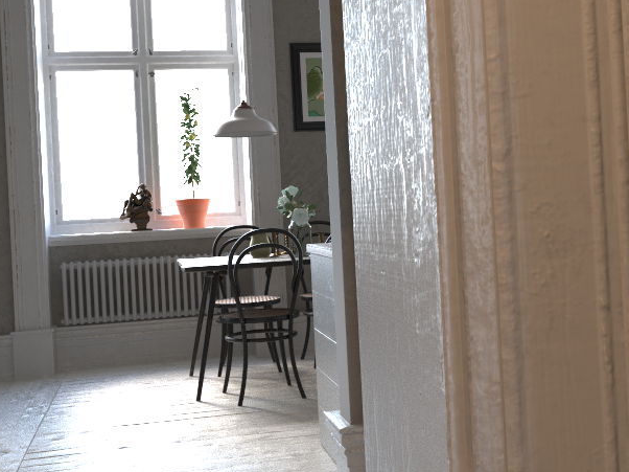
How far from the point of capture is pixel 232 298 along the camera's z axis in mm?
6097

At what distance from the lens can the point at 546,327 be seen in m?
0.86

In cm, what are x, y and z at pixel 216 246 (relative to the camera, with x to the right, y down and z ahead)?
(-68, 7, 659)

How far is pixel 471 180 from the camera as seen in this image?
0.85 metres

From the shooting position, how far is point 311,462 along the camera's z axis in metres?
3.74

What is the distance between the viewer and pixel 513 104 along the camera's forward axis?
2.79ft

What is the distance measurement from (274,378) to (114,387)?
37.3 inches

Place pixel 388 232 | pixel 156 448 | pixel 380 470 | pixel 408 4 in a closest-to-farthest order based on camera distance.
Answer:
1. pixel 408 4
2. pixel 388 232
3. pixel 380 470
4. pixel 156 448

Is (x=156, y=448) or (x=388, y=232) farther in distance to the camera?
(x=156, y=448)

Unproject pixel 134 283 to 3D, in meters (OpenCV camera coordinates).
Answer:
(-1.22, 0.32, 6.39)

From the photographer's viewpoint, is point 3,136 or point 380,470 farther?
point 3,136

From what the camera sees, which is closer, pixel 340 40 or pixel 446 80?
pixel 446 80

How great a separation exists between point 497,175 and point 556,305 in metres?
0.14

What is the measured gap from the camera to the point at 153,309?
257 inches

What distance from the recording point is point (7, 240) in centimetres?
613

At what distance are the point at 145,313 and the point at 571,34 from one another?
5.80 meters

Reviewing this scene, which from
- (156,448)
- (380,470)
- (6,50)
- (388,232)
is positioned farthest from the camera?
(6,50)

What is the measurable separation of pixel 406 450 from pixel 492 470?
180mm

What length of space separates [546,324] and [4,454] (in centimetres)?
377

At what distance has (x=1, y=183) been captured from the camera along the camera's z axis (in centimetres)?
612

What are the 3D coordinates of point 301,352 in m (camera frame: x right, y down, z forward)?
(-0.09, 0.80, 6.46)

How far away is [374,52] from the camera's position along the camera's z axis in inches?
41.9

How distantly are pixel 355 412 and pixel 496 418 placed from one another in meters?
2.27
